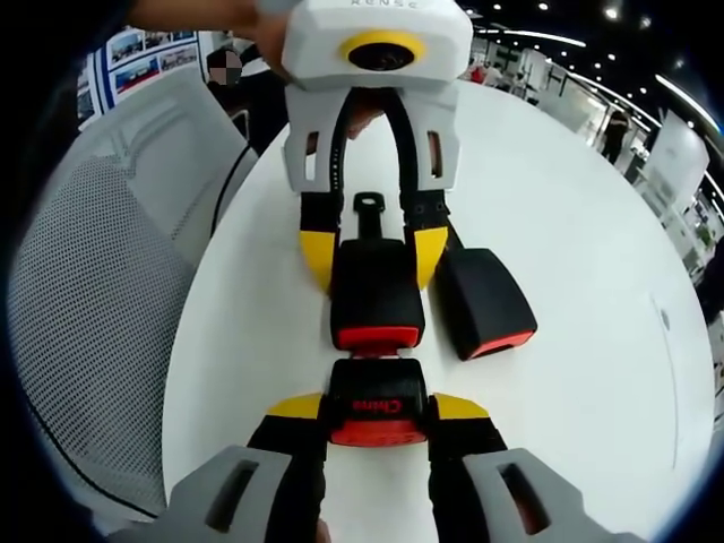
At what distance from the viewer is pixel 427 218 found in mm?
139

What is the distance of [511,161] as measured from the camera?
0.312 m

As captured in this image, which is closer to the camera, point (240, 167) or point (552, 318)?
point (552, 318)

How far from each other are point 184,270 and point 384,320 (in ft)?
0.698

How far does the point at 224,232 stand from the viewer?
20.2 cm

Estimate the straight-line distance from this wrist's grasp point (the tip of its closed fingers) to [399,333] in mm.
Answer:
36

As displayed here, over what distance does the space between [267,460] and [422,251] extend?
0.136m

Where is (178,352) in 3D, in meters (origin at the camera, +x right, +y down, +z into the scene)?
(-0.147, 0.055, 0.135)

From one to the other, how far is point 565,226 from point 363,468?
331 millimetres

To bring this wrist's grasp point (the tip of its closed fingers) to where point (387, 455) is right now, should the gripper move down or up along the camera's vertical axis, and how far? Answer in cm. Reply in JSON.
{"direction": "down", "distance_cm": 3.8}

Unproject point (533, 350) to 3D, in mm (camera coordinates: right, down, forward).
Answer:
(122, 52, 144)

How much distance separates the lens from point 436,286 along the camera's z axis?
17.1cm

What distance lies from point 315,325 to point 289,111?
0.437 ft

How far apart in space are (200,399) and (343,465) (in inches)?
4.08

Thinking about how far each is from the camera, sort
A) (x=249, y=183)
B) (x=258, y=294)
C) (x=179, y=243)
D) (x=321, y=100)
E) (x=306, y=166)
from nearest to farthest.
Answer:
1. (x=321, y=100)
2. (x=306, y=166)
3. (x=258, y=294)
4. (x=179, y=243)
5. (x=249, y=183)

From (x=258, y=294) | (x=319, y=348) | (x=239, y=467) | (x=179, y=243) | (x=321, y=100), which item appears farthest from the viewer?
(x=179, y=243)

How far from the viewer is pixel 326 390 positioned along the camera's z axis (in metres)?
0.131

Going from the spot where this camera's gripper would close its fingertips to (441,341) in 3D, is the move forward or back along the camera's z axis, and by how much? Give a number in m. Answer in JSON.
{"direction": "forward", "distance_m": 0.024}

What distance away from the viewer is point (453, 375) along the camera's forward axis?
13.7 cm

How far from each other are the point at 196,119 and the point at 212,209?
0.127 meters

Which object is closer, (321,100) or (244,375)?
(321,100)

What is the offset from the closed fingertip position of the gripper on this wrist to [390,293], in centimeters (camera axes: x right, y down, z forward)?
(0.8, -5.4, 1.0)

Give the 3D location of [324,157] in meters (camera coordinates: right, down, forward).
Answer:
(-0.025, -0.068, 0.118)

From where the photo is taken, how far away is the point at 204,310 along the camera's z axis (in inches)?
6.15

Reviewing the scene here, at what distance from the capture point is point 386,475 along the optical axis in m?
0.103

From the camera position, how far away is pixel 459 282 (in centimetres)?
14.4

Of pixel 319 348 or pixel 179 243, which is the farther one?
pixel 179 243
